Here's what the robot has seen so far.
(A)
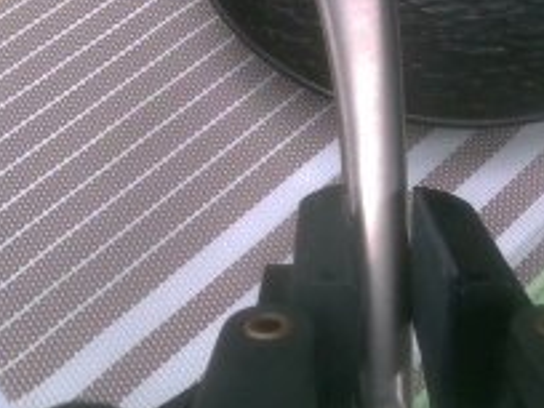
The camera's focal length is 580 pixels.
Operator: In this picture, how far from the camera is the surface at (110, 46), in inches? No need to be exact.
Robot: ~10 in
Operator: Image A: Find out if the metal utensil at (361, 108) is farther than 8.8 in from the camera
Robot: no
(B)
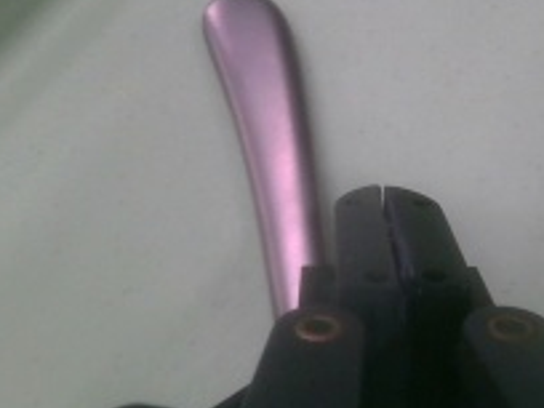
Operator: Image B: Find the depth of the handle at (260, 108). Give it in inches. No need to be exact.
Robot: ~5 in
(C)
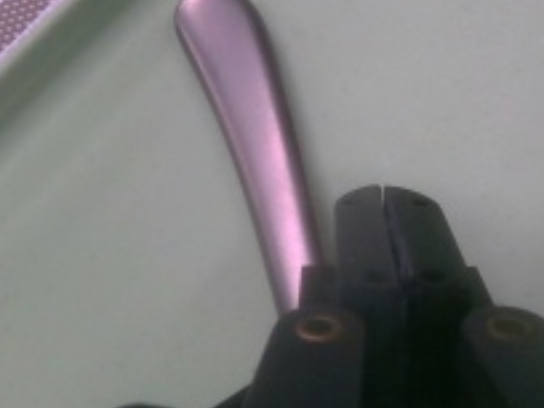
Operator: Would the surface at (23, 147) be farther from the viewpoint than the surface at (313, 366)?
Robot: yes
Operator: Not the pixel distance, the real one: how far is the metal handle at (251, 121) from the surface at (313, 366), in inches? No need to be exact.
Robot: ~3 in
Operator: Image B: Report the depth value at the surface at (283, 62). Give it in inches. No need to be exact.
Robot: ~5 in
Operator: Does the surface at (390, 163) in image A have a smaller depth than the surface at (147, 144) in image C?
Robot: yes
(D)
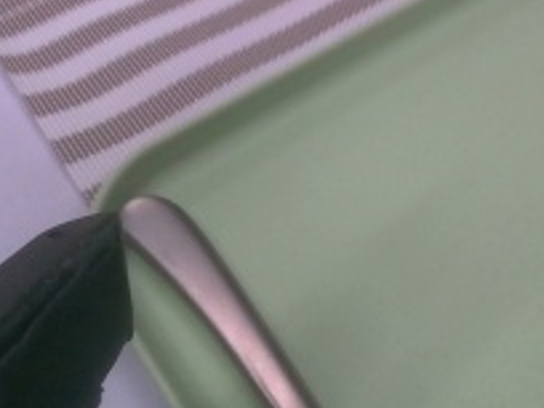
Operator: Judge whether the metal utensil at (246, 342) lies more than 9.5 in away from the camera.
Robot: no
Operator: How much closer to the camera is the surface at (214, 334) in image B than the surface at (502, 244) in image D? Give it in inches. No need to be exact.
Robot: 2 in
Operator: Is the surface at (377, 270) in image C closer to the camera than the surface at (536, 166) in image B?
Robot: yes
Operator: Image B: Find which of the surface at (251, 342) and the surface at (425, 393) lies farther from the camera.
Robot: the surface at (251, 342)
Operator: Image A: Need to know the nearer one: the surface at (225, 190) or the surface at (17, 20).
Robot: the surface at (225, 190)
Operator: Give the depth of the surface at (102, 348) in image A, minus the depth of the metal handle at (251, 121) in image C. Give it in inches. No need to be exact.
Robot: 3 in
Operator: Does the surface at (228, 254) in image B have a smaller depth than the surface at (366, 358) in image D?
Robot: yes
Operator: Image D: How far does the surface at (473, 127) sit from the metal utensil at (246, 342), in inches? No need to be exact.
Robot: ~4 in
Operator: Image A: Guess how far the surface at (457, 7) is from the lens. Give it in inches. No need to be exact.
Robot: ~9 in
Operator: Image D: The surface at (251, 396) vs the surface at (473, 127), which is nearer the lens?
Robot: the surface at (251, 396)
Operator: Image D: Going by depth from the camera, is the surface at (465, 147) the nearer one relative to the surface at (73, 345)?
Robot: no
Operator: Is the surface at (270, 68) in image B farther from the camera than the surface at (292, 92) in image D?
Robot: no
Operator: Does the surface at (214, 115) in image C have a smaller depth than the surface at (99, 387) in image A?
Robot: yes
